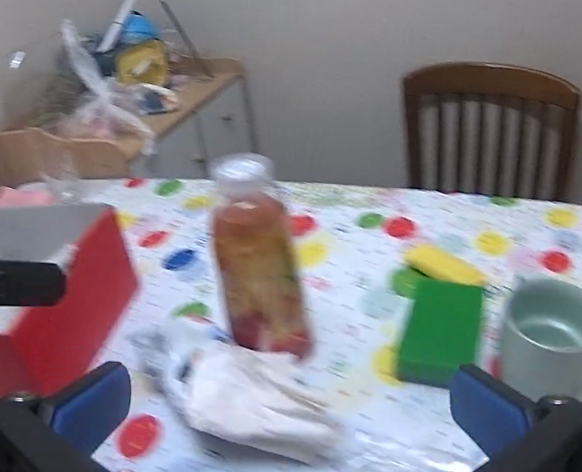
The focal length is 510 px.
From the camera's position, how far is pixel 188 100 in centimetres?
114.6

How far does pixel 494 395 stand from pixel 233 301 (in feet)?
1.049

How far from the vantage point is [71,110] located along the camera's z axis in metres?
0.981

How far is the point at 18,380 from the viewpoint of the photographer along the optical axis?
0.389 m

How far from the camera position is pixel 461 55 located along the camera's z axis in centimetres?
118.8

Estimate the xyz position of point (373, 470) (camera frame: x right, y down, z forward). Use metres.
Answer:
(0.060, 0.173, 0.346)

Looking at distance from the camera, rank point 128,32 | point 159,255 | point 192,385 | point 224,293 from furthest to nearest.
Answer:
point 128,32
point 159,255
point 224,293
point 192,385

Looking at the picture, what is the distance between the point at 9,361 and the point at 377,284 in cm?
36.9

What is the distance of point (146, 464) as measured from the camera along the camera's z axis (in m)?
0.372

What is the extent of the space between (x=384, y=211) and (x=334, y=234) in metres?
0.080

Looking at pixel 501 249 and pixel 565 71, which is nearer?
pixel 501 249

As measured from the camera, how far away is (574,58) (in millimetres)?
1095

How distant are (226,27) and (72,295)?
106.5 cm

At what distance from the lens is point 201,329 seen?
1.474 ft

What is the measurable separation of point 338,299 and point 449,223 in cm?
19.4

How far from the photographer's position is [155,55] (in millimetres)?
1169

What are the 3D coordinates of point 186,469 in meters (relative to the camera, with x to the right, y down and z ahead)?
(-0.082, 0.182, 0.366)

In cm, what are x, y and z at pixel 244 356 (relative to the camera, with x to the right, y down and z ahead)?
(-3.7, 9.6, 40.0)

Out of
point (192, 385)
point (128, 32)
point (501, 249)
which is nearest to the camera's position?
point (192, 385)

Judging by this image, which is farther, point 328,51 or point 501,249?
point 328,51

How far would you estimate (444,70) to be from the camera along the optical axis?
1185 millimetres

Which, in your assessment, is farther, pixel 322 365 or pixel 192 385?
pixel 322 365

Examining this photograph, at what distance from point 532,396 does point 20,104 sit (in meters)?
1.014
